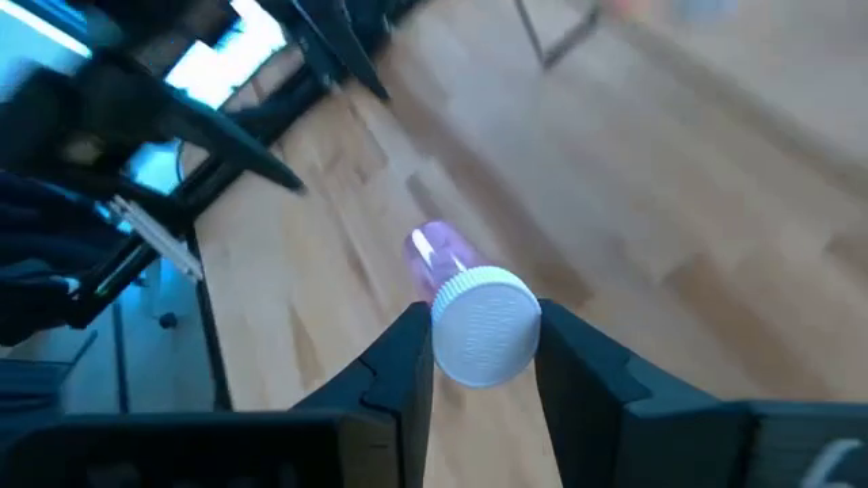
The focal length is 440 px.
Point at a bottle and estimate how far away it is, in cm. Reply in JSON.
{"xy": [480, 298], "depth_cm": 9.5}
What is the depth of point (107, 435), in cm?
3.4
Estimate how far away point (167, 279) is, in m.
1.97
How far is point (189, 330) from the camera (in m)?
1.80
